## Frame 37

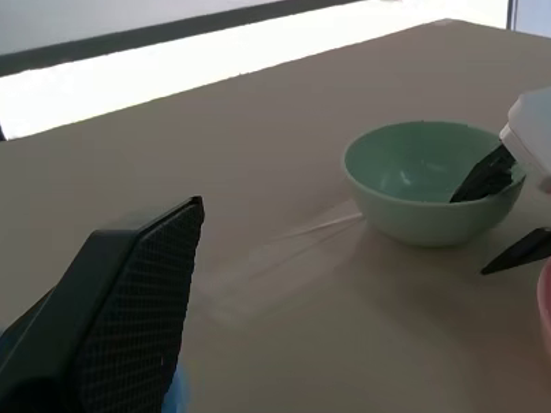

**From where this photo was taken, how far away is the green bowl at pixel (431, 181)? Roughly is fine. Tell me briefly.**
430 mm or so.

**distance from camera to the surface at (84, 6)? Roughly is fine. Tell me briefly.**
876 mm, roughly.

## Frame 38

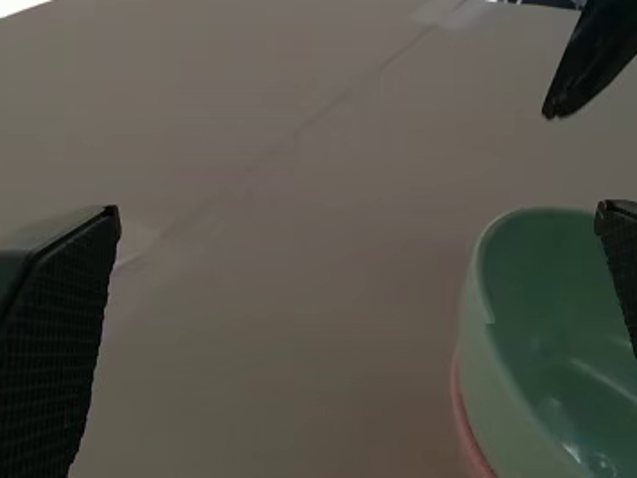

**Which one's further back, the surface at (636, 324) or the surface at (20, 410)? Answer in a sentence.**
It would be the surface at (636, 324).

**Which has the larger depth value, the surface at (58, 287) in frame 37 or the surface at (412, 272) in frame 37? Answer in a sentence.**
That would be the surface at (412, 272) in frame 37.

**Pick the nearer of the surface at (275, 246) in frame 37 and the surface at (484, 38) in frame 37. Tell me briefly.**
the surface at (275, 246) in frame 37

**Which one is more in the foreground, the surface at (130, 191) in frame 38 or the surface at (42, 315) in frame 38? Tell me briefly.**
Going with the surface at (42, 315) in frame 38.

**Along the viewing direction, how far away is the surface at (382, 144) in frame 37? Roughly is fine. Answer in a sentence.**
It's roughly 434 mm from the lens.

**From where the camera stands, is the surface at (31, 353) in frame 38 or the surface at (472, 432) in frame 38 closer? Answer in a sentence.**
That's the surface at (31, 353) in frame 38.

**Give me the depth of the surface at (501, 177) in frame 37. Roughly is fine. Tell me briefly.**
Estimated at 340 mm.

